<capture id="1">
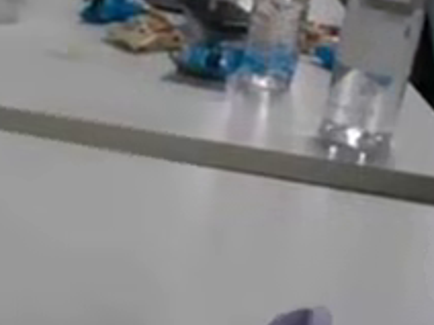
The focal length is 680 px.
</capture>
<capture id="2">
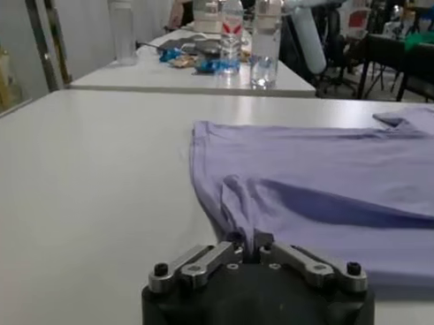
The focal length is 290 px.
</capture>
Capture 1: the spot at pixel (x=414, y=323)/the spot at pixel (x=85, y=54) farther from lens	The spot at pixel (x=85, y=54)
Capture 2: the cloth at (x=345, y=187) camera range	12.0 inches
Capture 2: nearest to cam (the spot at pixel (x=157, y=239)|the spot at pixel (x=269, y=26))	The spot at pixel (x=157, y=239)
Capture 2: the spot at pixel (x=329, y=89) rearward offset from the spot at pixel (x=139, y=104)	126.1 inches
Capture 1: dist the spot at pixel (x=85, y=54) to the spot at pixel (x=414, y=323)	19.8 inches
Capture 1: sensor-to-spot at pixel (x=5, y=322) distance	12.3 inches
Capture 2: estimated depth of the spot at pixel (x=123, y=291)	8.0 inches
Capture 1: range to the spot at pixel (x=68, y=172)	18.3 inches
